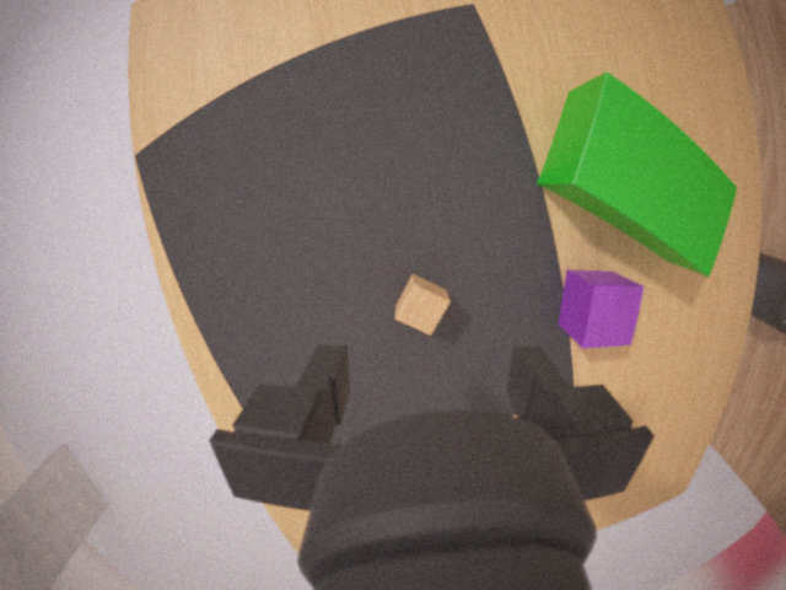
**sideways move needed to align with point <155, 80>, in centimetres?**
21.0 cm to the left

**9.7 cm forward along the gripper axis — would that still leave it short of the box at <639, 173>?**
no

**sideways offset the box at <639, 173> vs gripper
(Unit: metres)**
0.123 m to the right

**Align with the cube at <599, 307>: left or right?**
right

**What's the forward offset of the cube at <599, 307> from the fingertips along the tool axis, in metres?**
0.059 m

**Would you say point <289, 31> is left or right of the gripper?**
left

